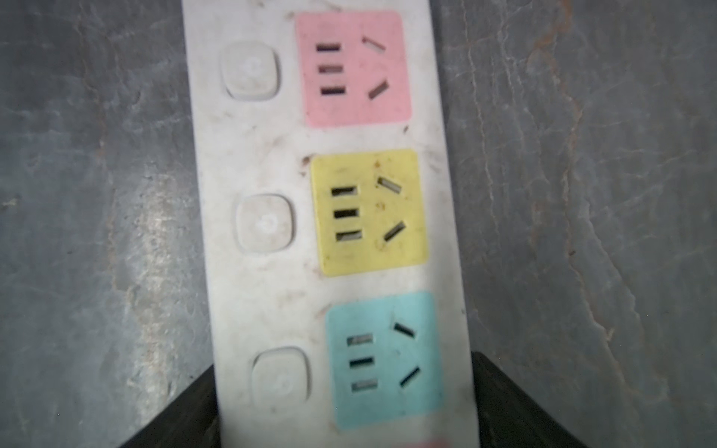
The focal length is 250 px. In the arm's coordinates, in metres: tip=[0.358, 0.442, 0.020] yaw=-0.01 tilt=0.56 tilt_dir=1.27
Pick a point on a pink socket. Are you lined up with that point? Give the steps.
Pink socket: at (353, 68)
Spot straight below the gripper: (352, 365)
Error right in the image ≈ -0.005 m
Error up in the image ≈ 0.094 m
Image right, in the arm's axes = (cos(yaw), sin(yaw)) = (cos(-0.01), sin(-0.01)) = (1.000, -0.010)
Image up, in the arm's axes = (-sin(yaw), cos(yaw)) = (0.010, 1.000)
Move = error right · image right + error up · image up = -0.005 · (1.000, -0.010) + 0.094 · (0.010, 1.000) = (-0.004, 0.094) m
New position = tip + move = (0.358, 0.442) + (-0.004, 0.094) = (0.354, 0.536) m
Length of the move = √((-0.004)² + 0.094²) = 0.094 m
Lined up (within 0.02 m)? 0.094 ≥ 0.02, so no
